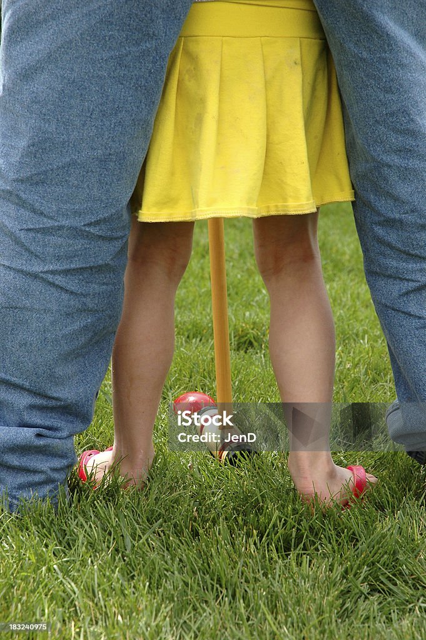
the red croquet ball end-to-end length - 0.06 meters
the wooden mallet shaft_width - 0.02 meters
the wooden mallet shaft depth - 1.71 meters
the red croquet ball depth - 1.82 meters
